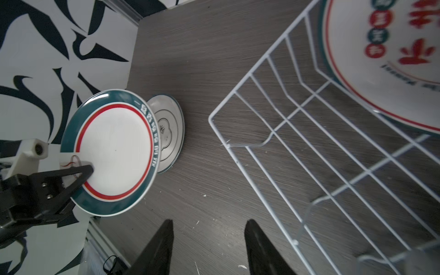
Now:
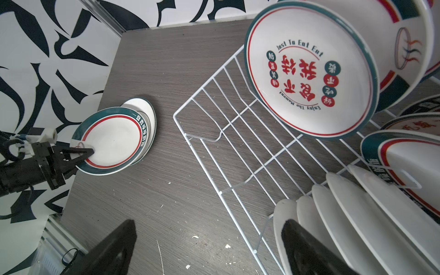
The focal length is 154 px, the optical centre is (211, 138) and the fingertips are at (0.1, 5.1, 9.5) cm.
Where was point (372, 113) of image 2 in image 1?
out of view
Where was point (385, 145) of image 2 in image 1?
out of view
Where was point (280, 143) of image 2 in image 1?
[379, 148]
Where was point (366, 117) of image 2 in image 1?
out of view
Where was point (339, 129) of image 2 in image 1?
out of view
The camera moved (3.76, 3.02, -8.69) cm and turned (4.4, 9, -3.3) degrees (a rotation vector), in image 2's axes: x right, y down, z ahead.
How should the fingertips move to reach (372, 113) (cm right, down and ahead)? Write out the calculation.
Same point in image 1: out of view, so can't triangulate
Depth by eye ≈ 16.6 cm
Right of the camera = (x - centre x) · depth / focal length = (372 - 211) · 16.6 / 154 = 17.4 cm
Down from the camera = (y - centre y) · depth / focal length = (113 - 138) · 16.6 / 154 = -2.7 cm
Offset = (right, down, depth) - fingertips = (17.4, -2.7, 16.6) - (0.1, 5.1, 9.5) = (17.3, -7.8, 7.1) cm
Is that point where the fingertips would close? no
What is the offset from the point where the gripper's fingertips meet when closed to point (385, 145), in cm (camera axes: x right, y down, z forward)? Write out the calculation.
Same point in image 1: out of view, so can't triangulate
Depth by eye ≈ 19.5 cm
Right of the camera ≈ 22.1 cm
Down from the camera ≈ 0.7 cm
Offset = (right, down, depth) - fingertips = (22.1, 0.7, 19.5) - (0.1, 5.1, 9.5) = (22.0, -4.4, 10.0) cm
Is that point where the fingertips would close? no
